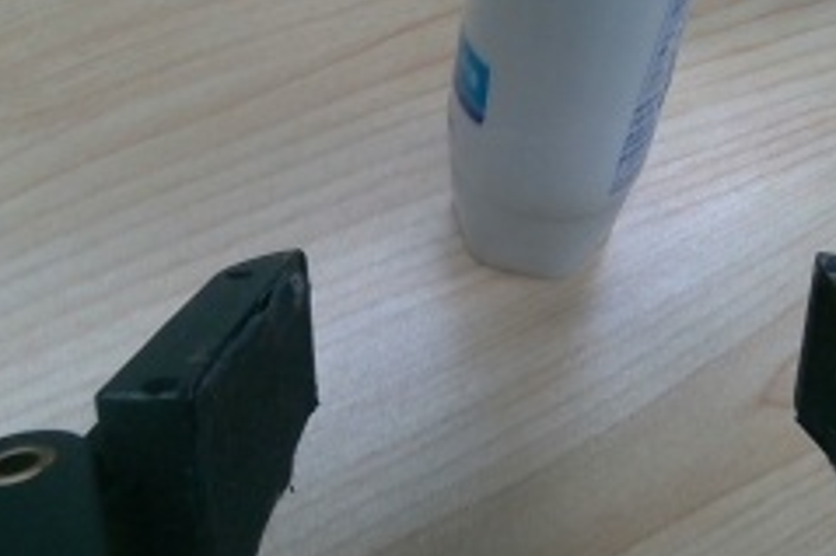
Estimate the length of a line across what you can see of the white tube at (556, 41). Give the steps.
Actual size ≈ 3.2 cm
Edge pixels: (464, 23), (669, 65)
Size in pixels = √((669 − 464)² + (65 − 23)²) = 209 px
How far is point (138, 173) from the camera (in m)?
0.17
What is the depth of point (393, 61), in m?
0.19
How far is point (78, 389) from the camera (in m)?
0.14
